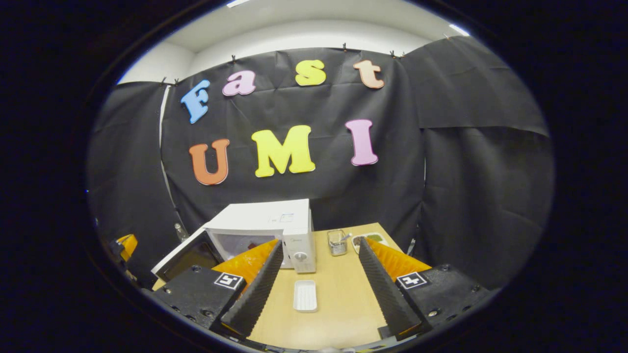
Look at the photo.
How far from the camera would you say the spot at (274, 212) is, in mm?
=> Roughly 615 mm.
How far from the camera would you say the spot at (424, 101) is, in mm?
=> Roughly 738 mm.
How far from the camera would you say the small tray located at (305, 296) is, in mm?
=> Roughly 385 mm.
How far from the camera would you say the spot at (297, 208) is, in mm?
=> Roughly 655 mm.
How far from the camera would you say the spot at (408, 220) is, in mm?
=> Roughly 986 mm.
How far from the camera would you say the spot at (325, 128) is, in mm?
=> Roughly 888 mm.
